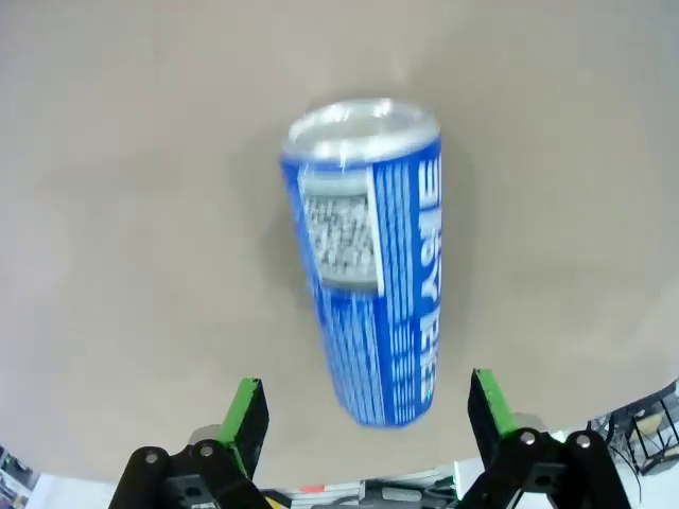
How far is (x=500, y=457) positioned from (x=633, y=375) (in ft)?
0.71

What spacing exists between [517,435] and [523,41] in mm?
147

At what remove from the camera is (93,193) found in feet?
0.54

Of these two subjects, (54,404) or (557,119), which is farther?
(54,404)

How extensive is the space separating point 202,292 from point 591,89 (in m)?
0.21

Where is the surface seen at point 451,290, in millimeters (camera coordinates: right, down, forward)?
(63, 13, 200)

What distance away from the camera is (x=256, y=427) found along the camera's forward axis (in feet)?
0.39

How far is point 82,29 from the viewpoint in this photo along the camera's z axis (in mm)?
119

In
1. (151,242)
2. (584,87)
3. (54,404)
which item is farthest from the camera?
(54,404)

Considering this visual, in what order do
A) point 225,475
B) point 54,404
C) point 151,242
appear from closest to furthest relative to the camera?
point 225,475 < point 151,242 < point 54,404

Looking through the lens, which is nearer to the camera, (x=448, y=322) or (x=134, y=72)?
(x=134, y=72)

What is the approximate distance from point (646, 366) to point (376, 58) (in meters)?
0.27

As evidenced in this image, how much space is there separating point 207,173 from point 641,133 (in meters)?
0.20

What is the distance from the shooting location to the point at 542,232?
17.2cm

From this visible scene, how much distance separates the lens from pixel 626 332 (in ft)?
0.63

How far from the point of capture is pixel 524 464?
0.266 feet

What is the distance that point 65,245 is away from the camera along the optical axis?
177mm

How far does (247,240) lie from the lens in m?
0.18

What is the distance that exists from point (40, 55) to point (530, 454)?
0.24m

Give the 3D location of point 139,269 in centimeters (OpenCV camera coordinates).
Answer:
(-10.2, 0.2, 18.7)

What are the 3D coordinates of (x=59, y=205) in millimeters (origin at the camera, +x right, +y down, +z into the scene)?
(-141, -32, 164)

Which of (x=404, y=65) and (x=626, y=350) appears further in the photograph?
(x=626, y=350)

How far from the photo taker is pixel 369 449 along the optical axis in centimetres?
29.6
